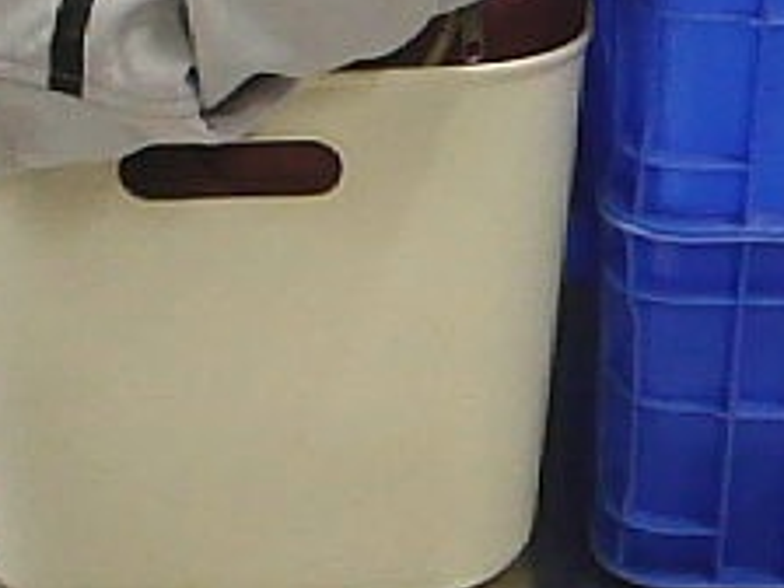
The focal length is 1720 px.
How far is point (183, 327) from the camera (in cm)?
62.2
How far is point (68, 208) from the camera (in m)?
0.596
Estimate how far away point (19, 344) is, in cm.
62.0
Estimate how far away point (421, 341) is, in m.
0.633
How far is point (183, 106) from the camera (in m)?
0.492
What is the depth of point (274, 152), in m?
0.602
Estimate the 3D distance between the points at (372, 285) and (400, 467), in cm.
7.9
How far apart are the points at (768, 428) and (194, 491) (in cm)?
22.1
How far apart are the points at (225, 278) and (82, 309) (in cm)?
5.2
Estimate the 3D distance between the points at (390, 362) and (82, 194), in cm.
12.8
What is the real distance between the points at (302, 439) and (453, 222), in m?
0.105
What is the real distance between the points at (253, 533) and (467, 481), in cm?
8.5
